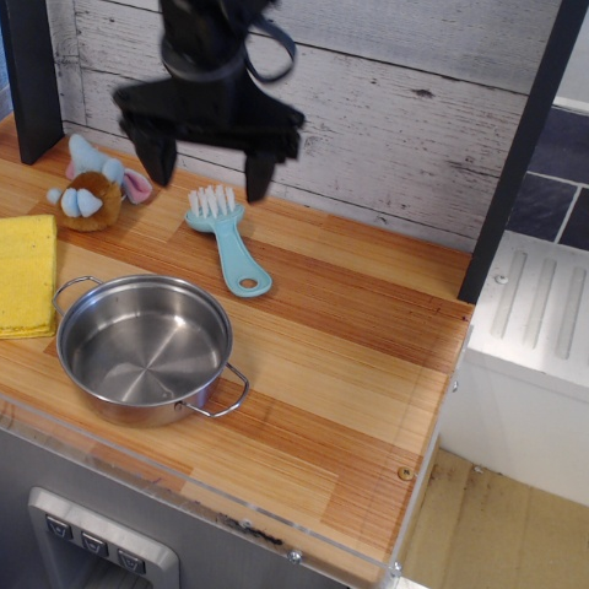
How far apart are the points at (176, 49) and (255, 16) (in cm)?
4.0
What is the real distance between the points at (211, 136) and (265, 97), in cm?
3.6
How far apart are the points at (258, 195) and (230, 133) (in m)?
0.04
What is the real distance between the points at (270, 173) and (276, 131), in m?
0.02
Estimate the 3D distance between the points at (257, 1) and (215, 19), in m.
0.02
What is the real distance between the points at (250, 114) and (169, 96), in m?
0.04
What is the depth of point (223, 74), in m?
0.35
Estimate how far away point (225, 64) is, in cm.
34.4
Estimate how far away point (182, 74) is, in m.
0.34
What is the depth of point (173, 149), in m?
0.45
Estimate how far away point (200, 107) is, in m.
0.38
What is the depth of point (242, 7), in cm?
32.0
